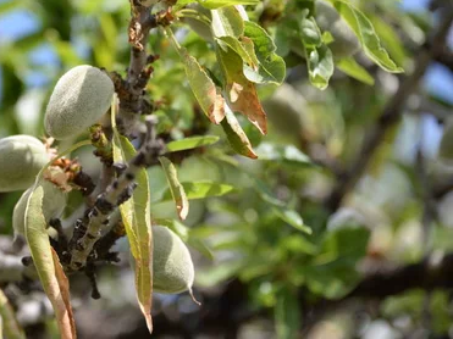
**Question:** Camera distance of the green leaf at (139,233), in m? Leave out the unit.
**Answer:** 0.483

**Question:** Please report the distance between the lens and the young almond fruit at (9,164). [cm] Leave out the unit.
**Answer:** 52.1

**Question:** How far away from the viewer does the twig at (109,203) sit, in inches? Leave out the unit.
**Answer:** 18.4

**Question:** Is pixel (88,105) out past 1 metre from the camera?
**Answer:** No.

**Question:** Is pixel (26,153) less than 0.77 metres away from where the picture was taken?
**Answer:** Yes.

